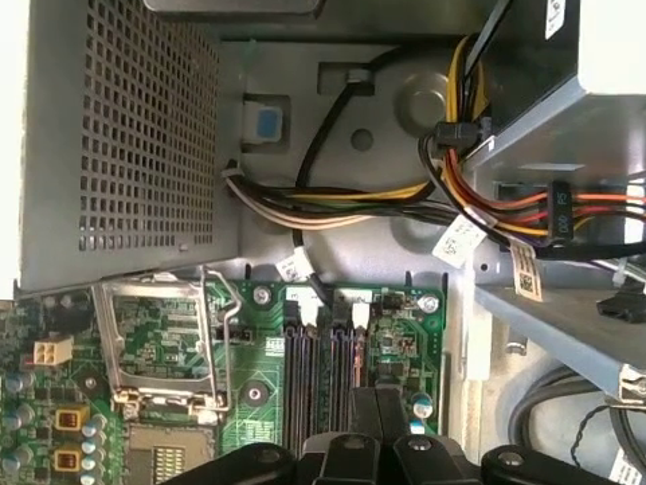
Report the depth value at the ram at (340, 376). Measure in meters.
0.224 meters.

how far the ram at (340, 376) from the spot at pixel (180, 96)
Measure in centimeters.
12.9 centimeters.

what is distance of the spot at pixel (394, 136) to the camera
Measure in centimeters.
23.6 centimeters.

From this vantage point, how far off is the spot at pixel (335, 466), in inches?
4.0 inches.

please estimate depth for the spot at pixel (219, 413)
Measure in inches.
9.2 inches.

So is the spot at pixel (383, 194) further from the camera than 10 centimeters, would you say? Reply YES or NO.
YES.

